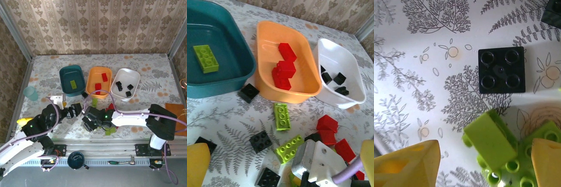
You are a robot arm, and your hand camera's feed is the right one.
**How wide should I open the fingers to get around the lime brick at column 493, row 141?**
about 3.0 cm

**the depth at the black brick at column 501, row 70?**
about 11.3 cm

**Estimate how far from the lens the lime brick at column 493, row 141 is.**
about 9.9 cm

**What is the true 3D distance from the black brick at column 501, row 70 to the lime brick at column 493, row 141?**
about 4.6 cm

